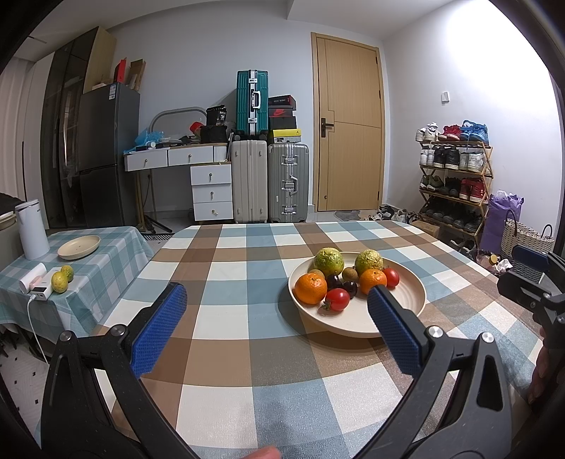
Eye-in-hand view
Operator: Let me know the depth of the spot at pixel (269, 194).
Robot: 203.4 centimeters
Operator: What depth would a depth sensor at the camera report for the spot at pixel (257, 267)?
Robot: 43.5 centimeters
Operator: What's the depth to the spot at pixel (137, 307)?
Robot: 28.1 centimeters
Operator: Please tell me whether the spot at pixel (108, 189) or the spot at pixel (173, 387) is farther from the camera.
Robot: the spot at pixel (108, 189)
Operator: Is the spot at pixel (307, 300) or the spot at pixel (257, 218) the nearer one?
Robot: the spot at pixel (307, 300)
